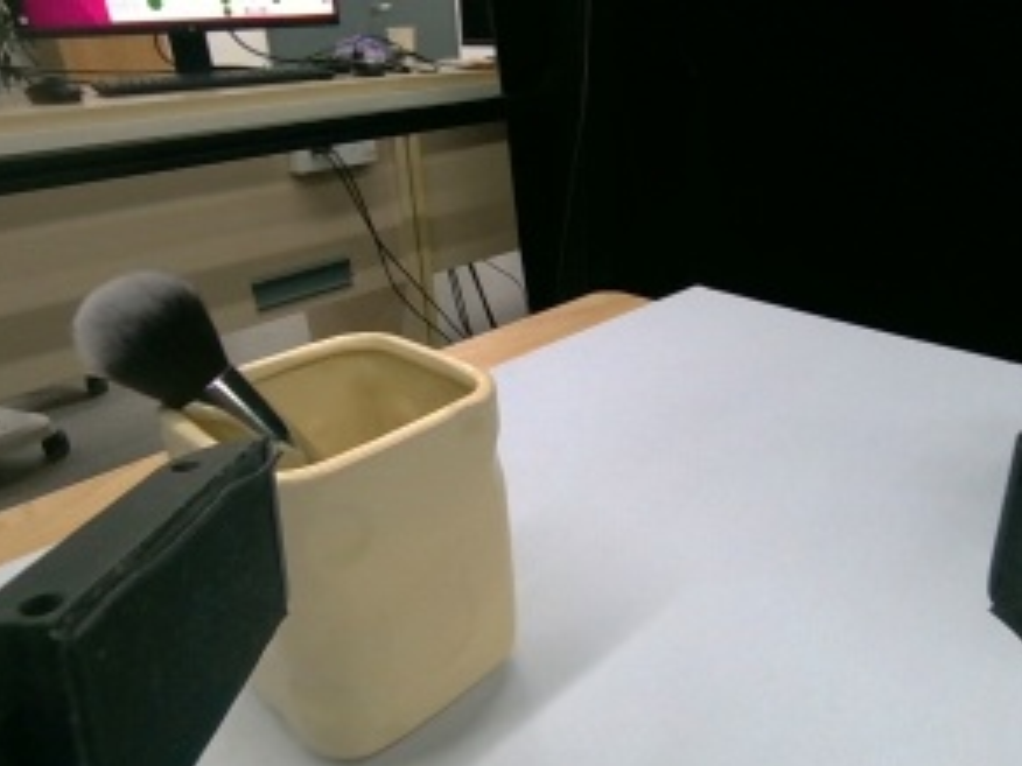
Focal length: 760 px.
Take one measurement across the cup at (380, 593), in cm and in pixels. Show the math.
True size ~ 13.6 cm
Endpoints: (369, 333), (387, 746)
Size in pixels = sqrt((387 - 369)**2 + (746 - 333)**2) = 413 px
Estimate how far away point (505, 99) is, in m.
1.325
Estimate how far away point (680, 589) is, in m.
0.307
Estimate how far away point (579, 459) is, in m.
0.399
